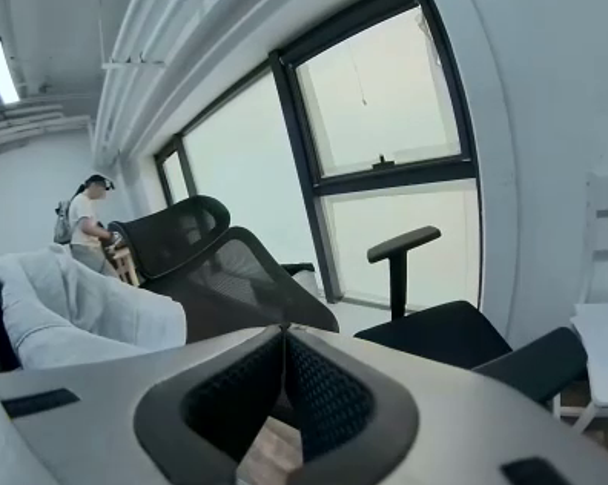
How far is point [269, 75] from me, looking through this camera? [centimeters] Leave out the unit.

132.1

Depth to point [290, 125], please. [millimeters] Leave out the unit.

1286

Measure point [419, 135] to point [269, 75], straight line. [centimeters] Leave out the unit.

106.7

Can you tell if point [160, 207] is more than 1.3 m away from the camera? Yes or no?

yes

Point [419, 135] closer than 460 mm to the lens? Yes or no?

no

